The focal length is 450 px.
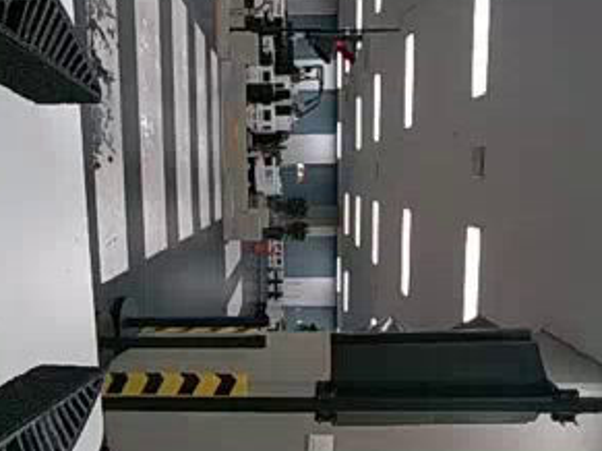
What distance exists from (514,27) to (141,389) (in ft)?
11.70

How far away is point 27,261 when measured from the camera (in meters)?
0.47

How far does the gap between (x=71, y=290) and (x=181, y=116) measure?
3800 millimetres

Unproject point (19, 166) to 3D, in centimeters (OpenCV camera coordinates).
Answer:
(-29.8, -6.3, 45.5)

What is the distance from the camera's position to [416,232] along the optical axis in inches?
238.17

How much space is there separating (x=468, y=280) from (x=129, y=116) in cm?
326.9

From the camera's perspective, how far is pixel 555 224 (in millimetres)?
2942

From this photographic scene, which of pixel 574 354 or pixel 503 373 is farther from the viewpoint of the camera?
pixel 574 354

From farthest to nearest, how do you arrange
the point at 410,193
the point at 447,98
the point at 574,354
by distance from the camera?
the point at 410,193
the point at 447,98
the point at 574,354

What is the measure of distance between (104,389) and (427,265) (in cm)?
425.8

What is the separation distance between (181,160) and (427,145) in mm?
3097

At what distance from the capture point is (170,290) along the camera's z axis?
3739 mm

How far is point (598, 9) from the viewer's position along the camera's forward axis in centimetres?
256.2

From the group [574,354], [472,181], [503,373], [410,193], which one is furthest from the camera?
[410,193]

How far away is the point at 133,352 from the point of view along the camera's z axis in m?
2.48

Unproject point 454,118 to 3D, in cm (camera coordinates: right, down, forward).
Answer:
(156.3, -109.6, 474.4)

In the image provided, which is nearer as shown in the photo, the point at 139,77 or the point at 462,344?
the point at 462,344

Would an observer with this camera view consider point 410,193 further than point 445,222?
Yes

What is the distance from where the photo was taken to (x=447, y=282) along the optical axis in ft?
16.08

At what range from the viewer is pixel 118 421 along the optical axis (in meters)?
2.29

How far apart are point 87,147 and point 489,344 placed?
2.00 meters

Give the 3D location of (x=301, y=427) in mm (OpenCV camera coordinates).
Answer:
(-3, 1040, 2299)

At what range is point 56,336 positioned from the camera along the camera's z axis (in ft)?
1.72
